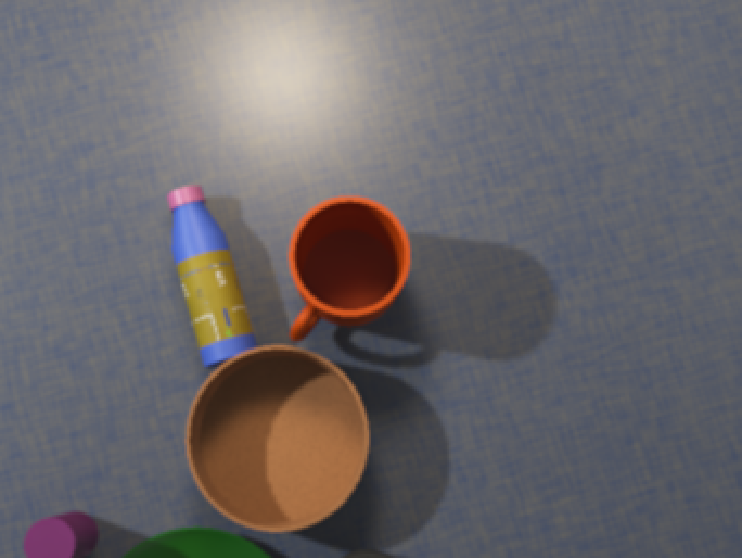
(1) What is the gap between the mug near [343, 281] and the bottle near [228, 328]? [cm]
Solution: 3.3
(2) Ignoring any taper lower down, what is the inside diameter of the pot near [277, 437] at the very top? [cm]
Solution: 13.6
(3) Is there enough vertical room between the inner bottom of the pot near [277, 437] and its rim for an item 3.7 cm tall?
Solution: Yep
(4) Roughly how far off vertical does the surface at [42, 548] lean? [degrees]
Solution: 90
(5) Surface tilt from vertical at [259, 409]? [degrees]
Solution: 90
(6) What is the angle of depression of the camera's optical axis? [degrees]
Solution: 82
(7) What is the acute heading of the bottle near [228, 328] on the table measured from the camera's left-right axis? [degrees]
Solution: 73
